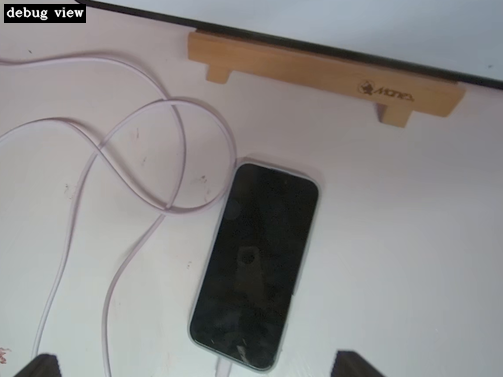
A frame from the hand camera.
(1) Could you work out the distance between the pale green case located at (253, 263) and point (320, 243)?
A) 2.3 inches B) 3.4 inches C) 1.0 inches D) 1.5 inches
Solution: A
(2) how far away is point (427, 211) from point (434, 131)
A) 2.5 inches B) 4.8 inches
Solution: A
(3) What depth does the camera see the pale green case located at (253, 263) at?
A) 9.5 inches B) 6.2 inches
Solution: A
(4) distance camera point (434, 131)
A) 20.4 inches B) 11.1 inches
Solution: B
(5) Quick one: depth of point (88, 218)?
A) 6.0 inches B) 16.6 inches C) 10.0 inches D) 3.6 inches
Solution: C
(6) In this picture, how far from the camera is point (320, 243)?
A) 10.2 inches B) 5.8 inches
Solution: A
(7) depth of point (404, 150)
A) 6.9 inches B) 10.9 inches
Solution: B
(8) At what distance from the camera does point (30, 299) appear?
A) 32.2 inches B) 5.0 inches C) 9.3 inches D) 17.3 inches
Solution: C
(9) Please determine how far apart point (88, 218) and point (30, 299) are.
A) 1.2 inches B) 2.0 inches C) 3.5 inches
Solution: C
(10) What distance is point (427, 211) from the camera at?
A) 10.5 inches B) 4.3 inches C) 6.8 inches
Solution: A
